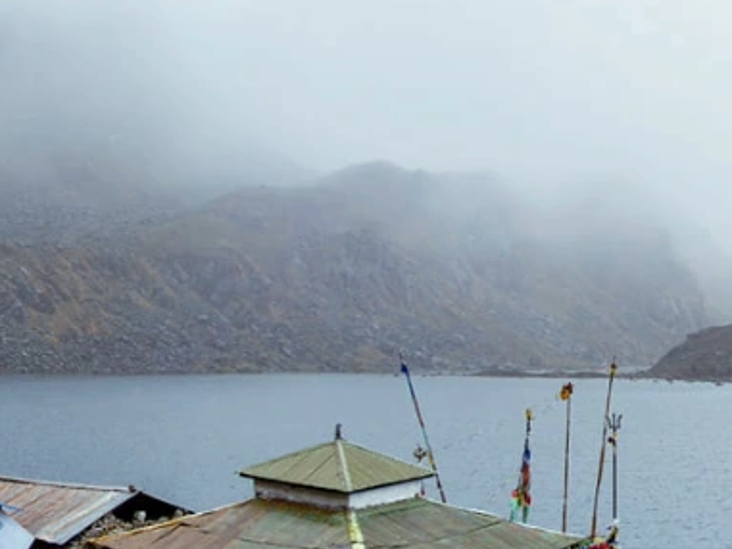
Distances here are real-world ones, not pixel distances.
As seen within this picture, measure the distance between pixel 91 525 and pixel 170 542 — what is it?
411cm

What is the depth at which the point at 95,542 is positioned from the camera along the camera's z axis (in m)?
31.8

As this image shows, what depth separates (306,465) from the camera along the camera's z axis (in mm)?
32130

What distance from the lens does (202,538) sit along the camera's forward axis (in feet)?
101

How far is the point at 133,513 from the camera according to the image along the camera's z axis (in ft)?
123

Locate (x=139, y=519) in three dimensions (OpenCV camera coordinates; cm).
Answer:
(-760, 826, 3731)

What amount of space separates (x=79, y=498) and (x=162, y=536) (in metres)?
5.57

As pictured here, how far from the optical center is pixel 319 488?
101ft

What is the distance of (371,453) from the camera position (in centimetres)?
3351

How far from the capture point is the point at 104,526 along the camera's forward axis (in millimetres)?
35043

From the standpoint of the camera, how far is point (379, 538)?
29379mm

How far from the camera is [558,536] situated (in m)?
33.1

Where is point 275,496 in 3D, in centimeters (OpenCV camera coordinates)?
(-262, 651, 3229)

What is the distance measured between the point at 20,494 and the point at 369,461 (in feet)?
40.8

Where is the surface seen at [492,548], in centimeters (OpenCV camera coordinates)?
(360, 776, 3104)
